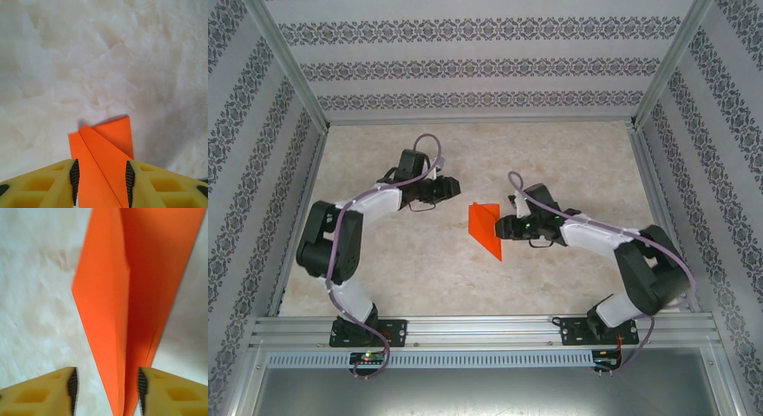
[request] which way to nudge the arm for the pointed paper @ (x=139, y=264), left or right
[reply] right
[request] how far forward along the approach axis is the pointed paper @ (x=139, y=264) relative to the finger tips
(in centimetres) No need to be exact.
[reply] approx. 7 centimeters
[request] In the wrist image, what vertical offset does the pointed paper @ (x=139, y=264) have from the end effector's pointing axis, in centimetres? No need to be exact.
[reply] up: 4 centimeters
